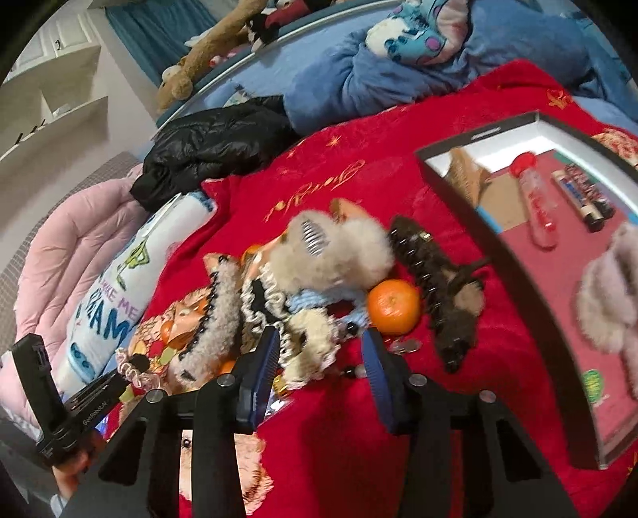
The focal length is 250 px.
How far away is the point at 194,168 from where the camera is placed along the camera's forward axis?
0.634m

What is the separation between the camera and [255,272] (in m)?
0.205

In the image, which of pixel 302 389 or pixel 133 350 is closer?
pixel 302 389

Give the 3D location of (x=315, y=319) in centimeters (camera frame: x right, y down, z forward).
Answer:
(-0.2, 3.2, 16.1)

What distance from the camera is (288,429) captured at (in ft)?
0.493

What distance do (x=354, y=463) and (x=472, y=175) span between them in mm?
231

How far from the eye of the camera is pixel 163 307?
0.345 meters

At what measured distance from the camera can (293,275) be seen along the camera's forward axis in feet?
0.568

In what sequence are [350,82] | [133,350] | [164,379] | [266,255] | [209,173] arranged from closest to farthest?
[266,255] < [164,379] < [133,350] < [350,82] < [209,173]

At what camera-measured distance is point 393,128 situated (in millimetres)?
390

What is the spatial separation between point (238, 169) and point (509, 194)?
0.644 metres

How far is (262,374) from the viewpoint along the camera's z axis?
0.270ft

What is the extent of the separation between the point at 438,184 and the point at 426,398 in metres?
0.208

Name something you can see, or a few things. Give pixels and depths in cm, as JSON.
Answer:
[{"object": "cream scrunchie", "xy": [309, 339], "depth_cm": 15.2}]

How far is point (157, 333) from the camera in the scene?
0.290 m

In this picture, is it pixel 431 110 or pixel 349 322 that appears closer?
pixel 349 322

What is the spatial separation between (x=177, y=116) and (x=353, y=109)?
3.575 feet

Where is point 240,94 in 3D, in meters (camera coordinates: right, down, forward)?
(-0.358, -0.812, 0.878)
